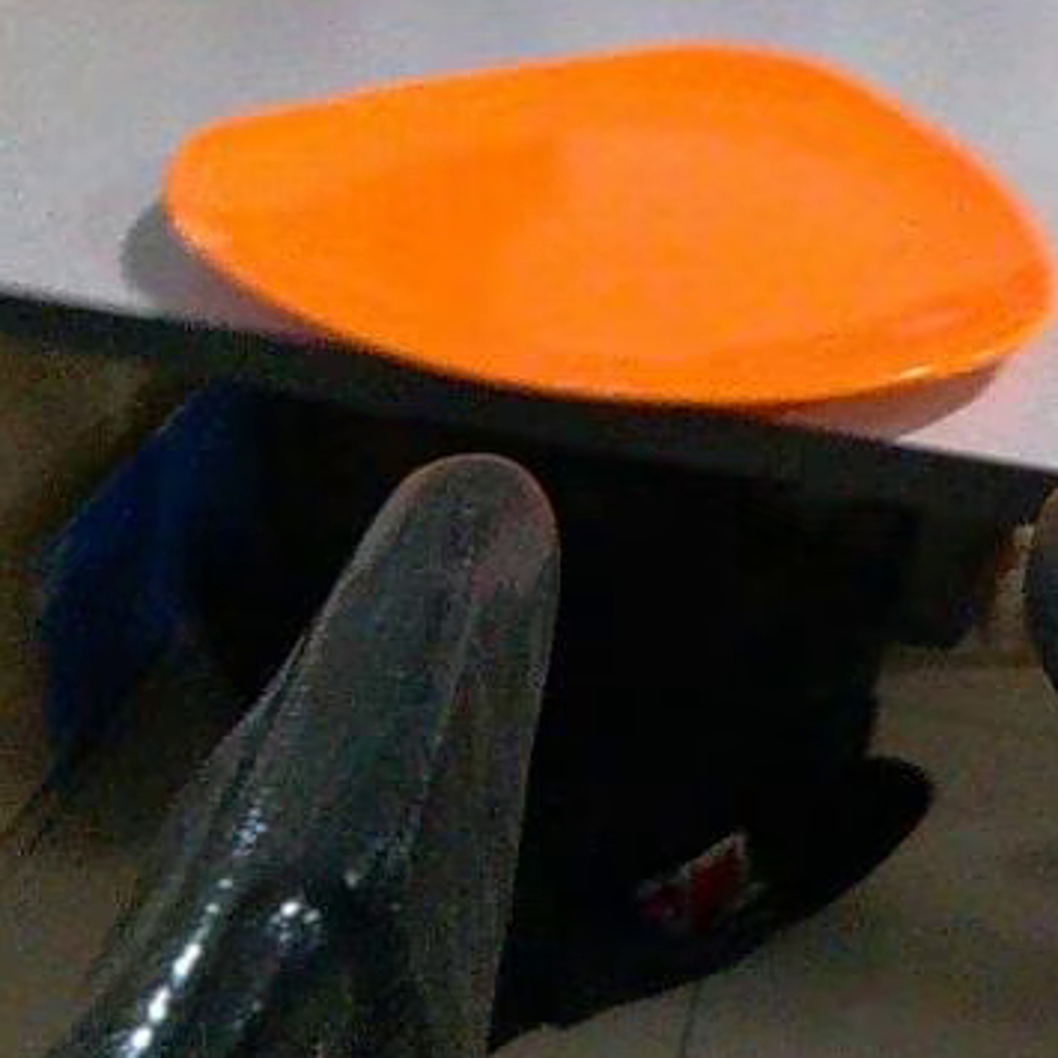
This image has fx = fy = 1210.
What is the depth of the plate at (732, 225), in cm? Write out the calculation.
Real span ≈ 22.0 cm
Opposite edges: (177, 225), (1035, 225)
Apparent span = 1035 - 177 = 858 px
Distance from the camera = focal length · real span / apparent span = 1210 · 22.0 / 858 = 31.0 cm
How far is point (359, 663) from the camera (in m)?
0.07
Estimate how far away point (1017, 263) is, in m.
0.31
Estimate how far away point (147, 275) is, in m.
0.28
